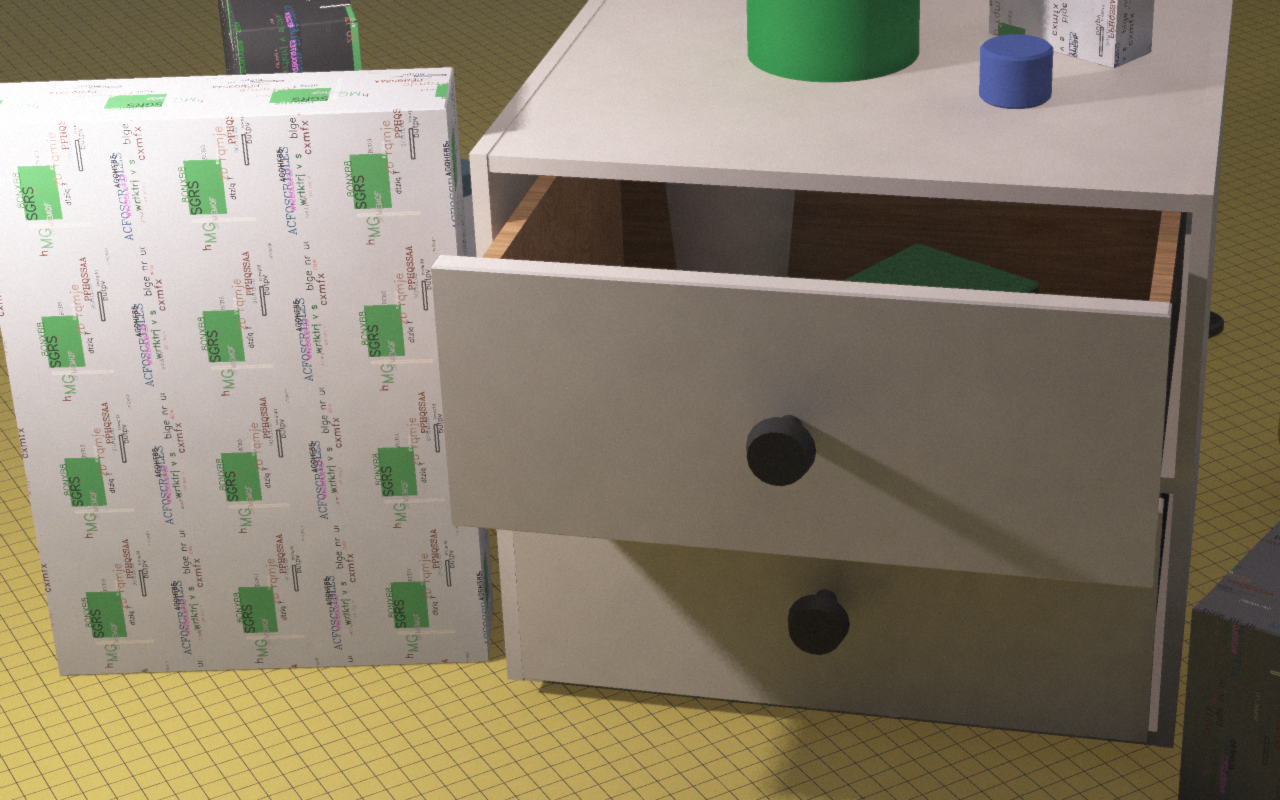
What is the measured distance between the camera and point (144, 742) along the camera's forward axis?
3.875 feet

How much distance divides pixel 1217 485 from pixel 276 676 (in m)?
0.509

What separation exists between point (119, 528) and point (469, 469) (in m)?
0.226

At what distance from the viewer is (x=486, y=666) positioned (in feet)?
4.027

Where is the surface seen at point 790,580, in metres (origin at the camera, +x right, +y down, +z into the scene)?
(0.068, 0.081, 1.140)

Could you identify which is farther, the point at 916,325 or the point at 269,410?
the point at 269,410

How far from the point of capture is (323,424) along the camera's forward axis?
1.170 meters

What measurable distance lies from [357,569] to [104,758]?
0.477 feet

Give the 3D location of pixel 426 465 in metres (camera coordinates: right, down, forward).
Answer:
(-0.099, 0.030, 1.180)

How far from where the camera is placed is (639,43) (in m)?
1.211

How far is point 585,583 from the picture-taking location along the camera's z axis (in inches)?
45.94

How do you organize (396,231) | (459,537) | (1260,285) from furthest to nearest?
(1260,285)
(459,537)
(396,231)

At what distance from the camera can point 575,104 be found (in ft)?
3.747

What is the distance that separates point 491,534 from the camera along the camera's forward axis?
1.340 m

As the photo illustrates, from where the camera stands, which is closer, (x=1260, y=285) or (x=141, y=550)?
(x=141, y=550)

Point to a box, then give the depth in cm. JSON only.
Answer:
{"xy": [238, 368], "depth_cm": 115.7}

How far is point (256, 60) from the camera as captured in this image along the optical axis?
1.154m

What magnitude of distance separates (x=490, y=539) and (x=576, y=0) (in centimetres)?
88.2
